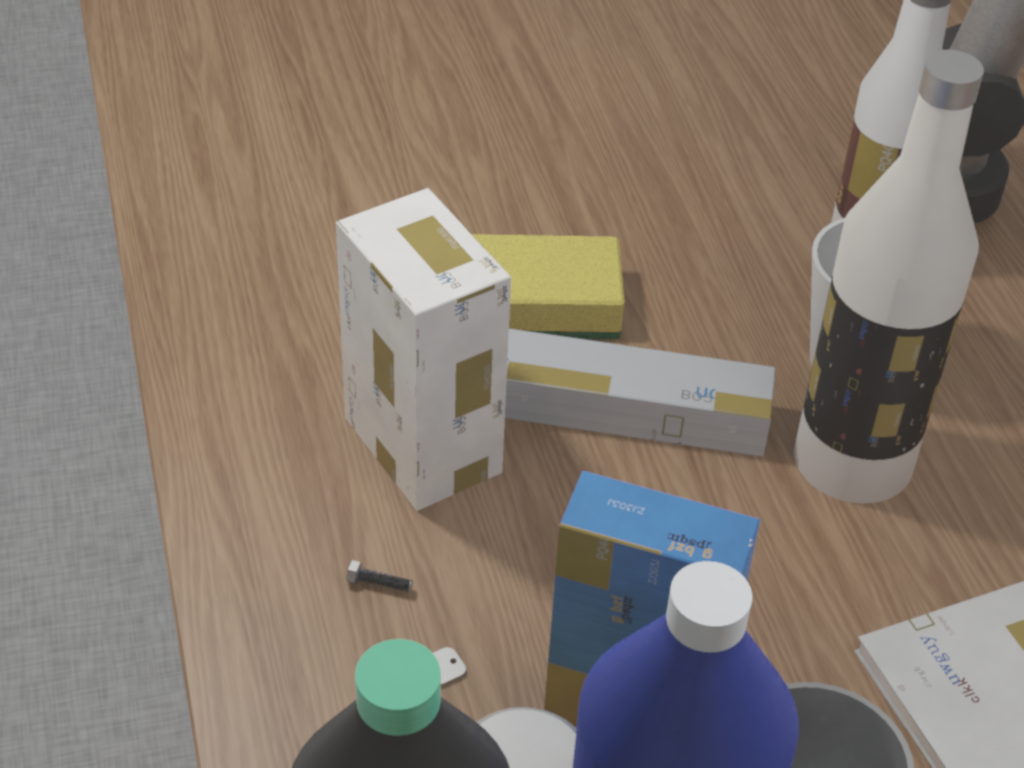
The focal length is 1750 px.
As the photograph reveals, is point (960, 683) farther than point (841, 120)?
No

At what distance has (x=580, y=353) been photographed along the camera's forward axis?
3.697 feet

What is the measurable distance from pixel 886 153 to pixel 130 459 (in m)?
1.31

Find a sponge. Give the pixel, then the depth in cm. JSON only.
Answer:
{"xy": [562, 283], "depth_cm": 117.5}

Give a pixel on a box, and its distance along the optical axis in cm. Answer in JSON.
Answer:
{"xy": [423, 345], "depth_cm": 97.8}

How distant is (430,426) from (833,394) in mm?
241

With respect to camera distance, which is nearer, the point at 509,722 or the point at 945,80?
the point at 509,722

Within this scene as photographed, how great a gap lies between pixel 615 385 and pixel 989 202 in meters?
0.35

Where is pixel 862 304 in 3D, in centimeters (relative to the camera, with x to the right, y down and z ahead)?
(19.8, -4.5, 98.7)

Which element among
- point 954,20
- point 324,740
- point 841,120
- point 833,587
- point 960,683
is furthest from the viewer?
point 954,20

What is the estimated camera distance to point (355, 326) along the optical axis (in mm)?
1047

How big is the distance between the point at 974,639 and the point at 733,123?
51.2 centimetres

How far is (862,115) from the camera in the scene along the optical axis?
116.7cm

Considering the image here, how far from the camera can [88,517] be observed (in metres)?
2.15

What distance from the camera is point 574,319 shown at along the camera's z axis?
1.17 meters

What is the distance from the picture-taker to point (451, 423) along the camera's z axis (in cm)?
103.7

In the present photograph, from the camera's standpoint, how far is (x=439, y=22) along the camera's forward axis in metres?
1.45

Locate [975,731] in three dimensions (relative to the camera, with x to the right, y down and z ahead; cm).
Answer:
(25.4, 19.1, 95.9)

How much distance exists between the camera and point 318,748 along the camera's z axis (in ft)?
2.14
